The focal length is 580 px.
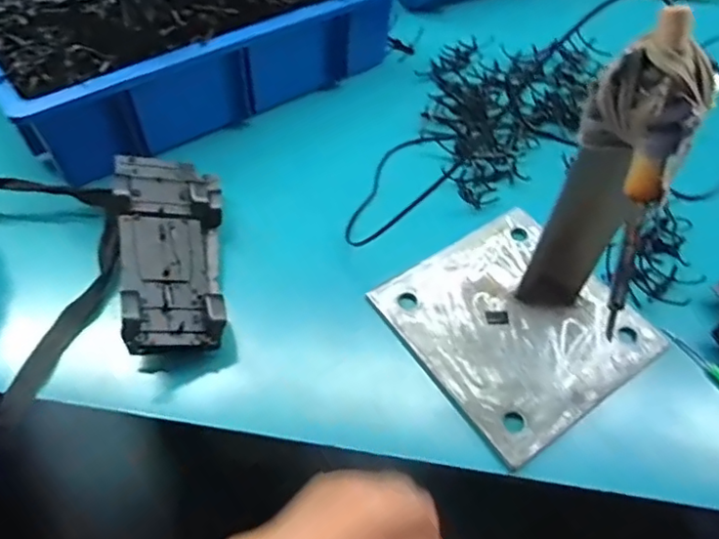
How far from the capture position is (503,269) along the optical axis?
1.839ft

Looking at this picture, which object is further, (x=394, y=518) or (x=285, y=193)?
(x=285, y=193)

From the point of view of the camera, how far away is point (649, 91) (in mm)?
347

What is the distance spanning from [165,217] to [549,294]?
0.360 meters

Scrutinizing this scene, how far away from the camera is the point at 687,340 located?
1.712ft

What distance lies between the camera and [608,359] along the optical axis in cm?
50.2

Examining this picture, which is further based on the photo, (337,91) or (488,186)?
(337,91)

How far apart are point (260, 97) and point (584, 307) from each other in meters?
0.413

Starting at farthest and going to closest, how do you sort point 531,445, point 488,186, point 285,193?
point 285,193
point 488,186
point 531,445

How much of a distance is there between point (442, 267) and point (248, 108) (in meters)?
0.293

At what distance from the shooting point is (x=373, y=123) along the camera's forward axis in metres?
0.703

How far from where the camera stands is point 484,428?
1.533ft

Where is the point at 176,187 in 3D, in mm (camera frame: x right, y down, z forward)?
(-171, -76, 553)

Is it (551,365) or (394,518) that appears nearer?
(394,518)

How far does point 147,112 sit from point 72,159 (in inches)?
3.33

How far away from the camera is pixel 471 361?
0.501m

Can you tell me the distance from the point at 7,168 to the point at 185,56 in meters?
0.567

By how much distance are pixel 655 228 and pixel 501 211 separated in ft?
0.511

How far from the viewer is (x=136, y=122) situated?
582 mm

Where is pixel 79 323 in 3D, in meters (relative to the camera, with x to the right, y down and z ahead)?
(-0.243, 0.047, 0.516)

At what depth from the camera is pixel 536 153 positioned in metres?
0.651

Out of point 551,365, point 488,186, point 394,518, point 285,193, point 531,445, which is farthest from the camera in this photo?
point 285,193

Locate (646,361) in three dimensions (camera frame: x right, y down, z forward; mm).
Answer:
(249, 80, 501)
